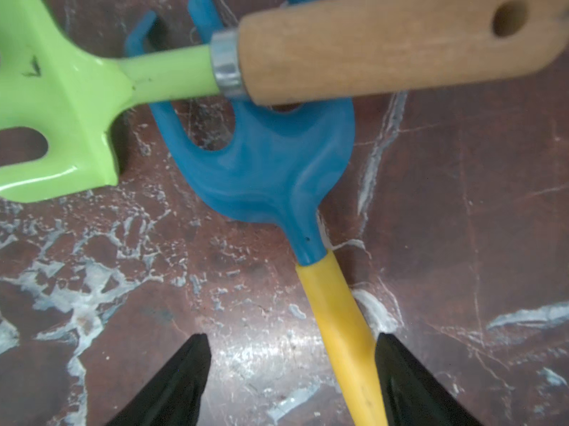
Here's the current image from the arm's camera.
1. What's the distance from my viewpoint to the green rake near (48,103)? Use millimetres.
The z-distance from the camera to the green rake near (48,103) is 89 mm.
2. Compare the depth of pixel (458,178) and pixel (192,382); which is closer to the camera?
Weighing pixel (458,178) against pixel (192,382) for camera distance, the nearer is pixel (192,382).
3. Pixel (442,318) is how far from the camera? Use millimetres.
Pixel (442,318) appears at a camera distance of 118 mm.
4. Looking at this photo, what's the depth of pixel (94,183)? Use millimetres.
Seen from the camera, pixel (94,183) lies at a depth of 107 mm.
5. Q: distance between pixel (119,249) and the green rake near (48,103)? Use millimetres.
The distance of pixel (119,249) from the green rake near (48,103) is about 63 mm.
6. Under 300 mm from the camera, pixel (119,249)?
yes
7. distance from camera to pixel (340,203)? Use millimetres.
The scene depth at pixel (340,203) is 110 mm.
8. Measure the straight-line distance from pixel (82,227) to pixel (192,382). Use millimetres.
The direct distance between pixel (82,227) and pixel (192,382) works out to 90 mm.
